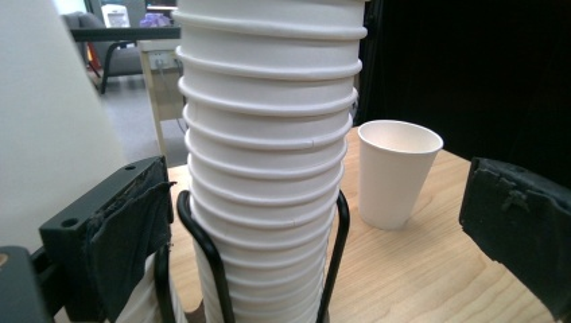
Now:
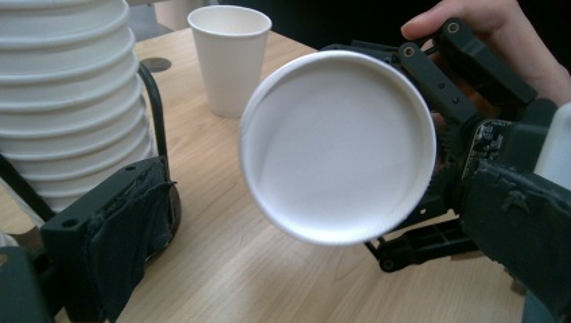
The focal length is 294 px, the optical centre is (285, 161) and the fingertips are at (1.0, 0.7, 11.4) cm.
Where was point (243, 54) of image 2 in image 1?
[407, 171]
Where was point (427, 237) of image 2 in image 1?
out of view
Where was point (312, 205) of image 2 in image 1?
out of view
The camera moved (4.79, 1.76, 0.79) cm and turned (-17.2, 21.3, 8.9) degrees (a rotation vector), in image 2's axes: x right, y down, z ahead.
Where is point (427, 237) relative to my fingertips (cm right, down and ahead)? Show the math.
Same point in image 1: out of view, so can't triangulate
Depth ≈ 15.2 cm
Right of the camera = (x - centre x) · depth / focal length = (427 - 285) · 15.2 / 294 = 7.3 cm
Down from the camera = (y - centre y) · depth / focal length = (237 - 161) · 15.2 / 294 = 3.9 cm
From the fingertips = (right, down, depth) - fingertips = (7.3, 3.9, 15.2) - (1.0, 0.7, 11.4) = (6.3, 3.2, 3.8) cm
Between the fingers? no
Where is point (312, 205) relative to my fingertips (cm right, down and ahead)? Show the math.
Same point in image 1: out of view, so can't triangulate
Depth ≈ 9.6 cm
Right of the camera = (x - centre x) · depth / focal length = (312 - 285) · 9.6 / 294 = 0.9 cm
Down from the camera = (y - centre y) · depth / focal length = (205 - 161) · 9.6 / 294 = 1.4 cm
From the fingertips = (right, down, depth) - fingertips = (0.9, 1.4, 9.6) - (1.0, 0.7, 11.4) = (-0.1, 0.7, -1.8) cm
Between the fingers? yes
